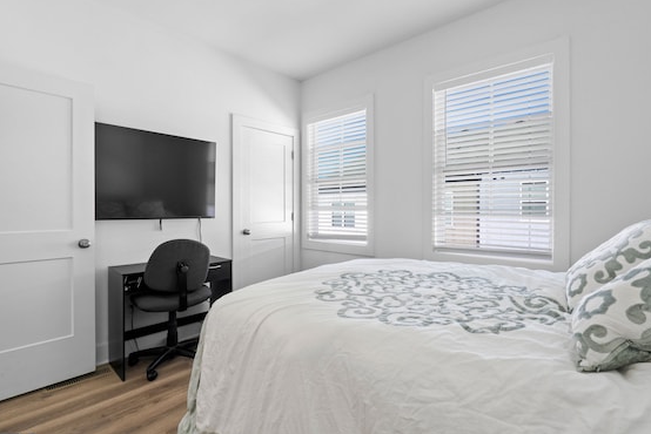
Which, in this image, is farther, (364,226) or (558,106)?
(364,226)

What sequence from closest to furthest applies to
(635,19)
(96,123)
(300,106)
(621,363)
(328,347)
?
1. (621,363)
2. (328,347)
3. (635,19)
4. (96,123)
5. (300,106)

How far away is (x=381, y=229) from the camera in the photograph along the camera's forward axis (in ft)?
10.9

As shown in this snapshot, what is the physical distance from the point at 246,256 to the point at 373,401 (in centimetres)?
284

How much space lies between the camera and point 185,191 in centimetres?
304

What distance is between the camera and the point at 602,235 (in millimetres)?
2132

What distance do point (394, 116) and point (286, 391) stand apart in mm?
2710

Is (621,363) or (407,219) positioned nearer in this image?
(621,363)

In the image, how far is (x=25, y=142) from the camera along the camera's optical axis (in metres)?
2.24

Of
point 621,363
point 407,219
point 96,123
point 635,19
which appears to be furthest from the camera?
point 407,219

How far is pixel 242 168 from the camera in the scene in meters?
3.52

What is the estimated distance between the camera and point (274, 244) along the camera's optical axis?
152 inches

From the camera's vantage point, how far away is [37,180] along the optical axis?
2.29 meters

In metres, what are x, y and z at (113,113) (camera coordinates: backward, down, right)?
(-2.71, -0.83, -1.69)

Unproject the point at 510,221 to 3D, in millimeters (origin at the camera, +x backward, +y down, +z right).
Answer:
(-2535, 30, 1433)

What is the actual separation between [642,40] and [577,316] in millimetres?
2076

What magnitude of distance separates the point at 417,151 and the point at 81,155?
2656 millimetres

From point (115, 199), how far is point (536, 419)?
2.89 metres

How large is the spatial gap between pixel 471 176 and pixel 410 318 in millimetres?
1954

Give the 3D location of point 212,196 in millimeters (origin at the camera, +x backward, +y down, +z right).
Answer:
(-3237, -201, -1080)

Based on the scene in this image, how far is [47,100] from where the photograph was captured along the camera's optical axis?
7.55ft

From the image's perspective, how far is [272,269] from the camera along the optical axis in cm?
383

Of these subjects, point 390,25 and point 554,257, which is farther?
point 390,25
